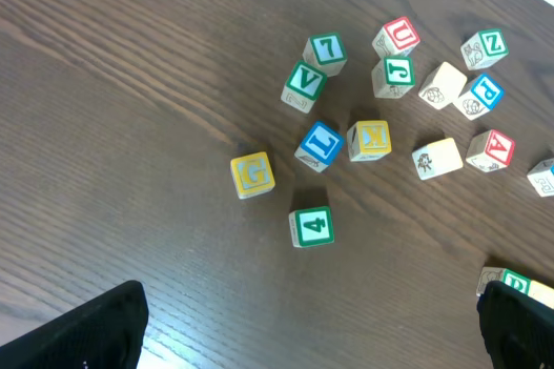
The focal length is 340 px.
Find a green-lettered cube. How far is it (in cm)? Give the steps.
Position in the image: (311, 227)
Endpoints: (290, 230), (332, 223)
Apparent size = √((332 − 290)² + (230 − 223)²) = 43 px
True size ≈ 3.5 cm
Distance from the camera = focal length × true size ÷ apparent size = 340 × 3.5 ÷ 43 = 27.7 cm
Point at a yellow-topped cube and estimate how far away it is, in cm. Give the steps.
Position in the image: (369, 143)
Endpoints: (368, 120), (370, 159)
Apparent size = √((370 − 368)² + (159 − 120)²) = 39 px
True size ≈ 3.5 cm
Distance from the camera = focal length × true size ÷ apparent size = 340 × 3.5 ÷ 39 = 30.5 cm
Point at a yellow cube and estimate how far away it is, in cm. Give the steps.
Position in the image: (250, 167)
Endpoints: (247, 156), (257, 195)
Apparent size = √((257 − 247)² + (195 − 156)²) = 40 px
True size ≈ 3.3 cm
Distance from the camera = focal length × true size ÷ apparent size = 340 × 3.3 ÷ 40 = 28.1 cm
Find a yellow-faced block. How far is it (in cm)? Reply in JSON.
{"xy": [542, 291], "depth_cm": 31.5}
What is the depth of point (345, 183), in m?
0.33
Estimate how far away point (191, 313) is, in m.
0.28
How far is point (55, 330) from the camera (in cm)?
6.6
